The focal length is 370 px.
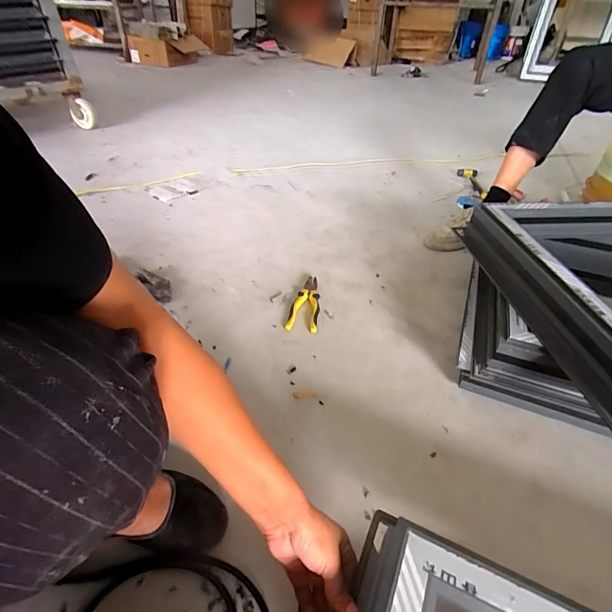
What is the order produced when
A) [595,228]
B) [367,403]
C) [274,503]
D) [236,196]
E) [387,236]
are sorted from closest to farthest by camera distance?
[274,503] < [367,403] < [595,228] < [387,236] < [236,196]

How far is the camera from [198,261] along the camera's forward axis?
39.79 inches

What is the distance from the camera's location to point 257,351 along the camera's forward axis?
30.50 inches

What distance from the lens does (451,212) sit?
4.150ft

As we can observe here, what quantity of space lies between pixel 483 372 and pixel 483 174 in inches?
47.99

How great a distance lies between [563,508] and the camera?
0.53m

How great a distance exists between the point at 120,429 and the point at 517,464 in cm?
62.4

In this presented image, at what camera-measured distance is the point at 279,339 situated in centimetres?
79.4

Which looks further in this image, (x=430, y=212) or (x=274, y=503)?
(x=430, y=212)

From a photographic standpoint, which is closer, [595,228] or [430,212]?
[595,228]

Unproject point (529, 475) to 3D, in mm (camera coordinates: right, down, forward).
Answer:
(349, 265, 574)

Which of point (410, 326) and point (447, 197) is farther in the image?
point (447, 197)

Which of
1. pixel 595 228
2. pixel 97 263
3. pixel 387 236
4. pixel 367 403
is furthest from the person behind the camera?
pixel 387 236

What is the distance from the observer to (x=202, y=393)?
1.205 feet

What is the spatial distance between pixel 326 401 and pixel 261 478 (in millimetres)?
313

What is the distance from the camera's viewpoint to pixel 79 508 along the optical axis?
0.527ft

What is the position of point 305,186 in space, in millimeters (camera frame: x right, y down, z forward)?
(-1, -455, 1405)

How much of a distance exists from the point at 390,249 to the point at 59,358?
39.56 inches

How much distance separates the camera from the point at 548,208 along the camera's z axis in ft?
2.51

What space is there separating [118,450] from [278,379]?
21.50 inches

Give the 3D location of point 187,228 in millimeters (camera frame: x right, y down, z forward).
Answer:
(-365, -238, 1132)

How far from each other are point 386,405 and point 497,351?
0.21 meters

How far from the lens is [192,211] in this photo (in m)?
1.22
